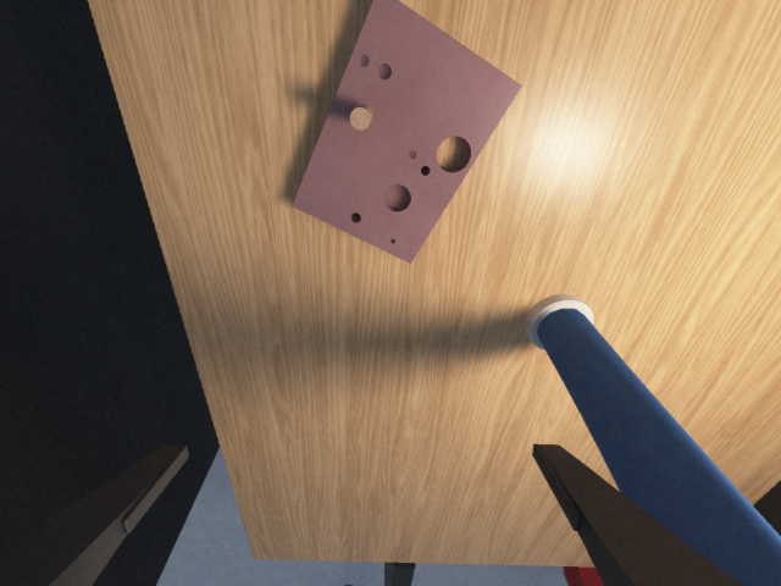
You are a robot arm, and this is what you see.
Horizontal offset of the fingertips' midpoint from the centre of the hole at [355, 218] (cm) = 5 centimeters
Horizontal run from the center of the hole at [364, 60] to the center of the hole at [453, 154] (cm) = 12 centimeters
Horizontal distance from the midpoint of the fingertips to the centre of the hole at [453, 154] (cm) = 8 centimeters
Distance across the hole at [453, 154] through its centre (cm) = 4 centimeters
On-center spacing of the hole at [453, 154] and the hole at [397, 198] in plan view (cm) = 8 centimeters
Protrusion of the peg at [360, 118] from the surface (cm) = 5 centimeters
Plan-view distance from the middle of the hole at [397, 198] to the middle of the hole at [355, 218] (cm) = 5 centimeters
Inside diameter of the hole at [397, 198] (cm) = 3 centimeters
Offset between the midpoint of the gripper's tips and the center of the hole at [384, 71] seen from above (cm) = 11 centimeters
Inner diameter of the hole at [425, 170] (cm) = 1 centimeter
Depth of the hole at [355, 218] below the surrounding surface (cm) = 2 centimeters
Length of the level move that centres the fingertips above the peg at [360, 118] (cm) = 7 centimeters
